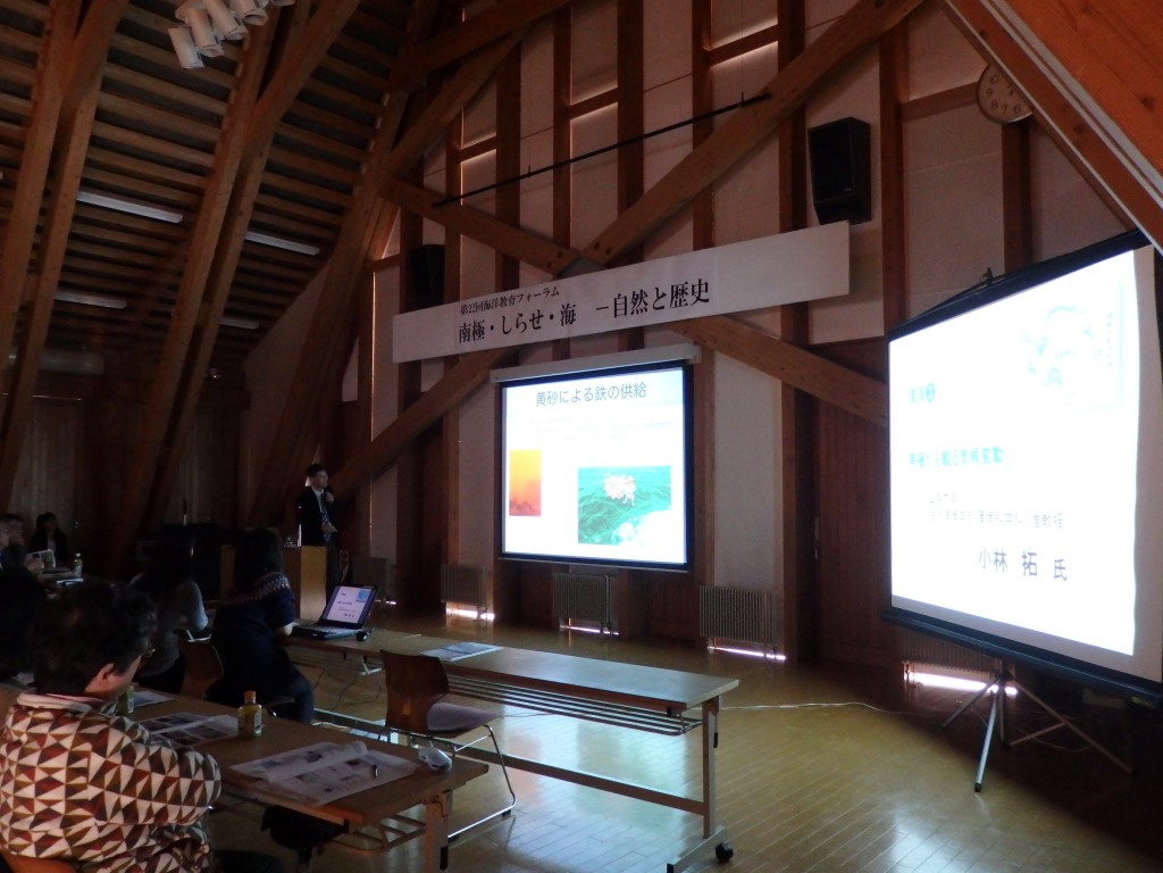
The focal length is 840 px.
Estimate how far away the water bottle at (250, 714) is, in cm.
261.7
